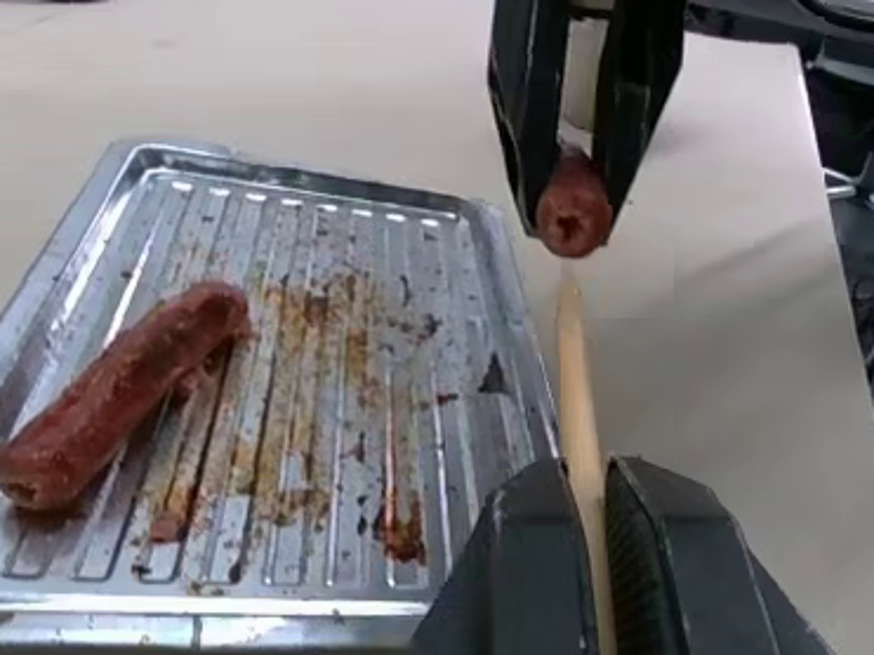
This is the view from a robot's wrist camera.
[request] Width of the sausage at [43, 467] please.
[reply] 1.8 centimeters
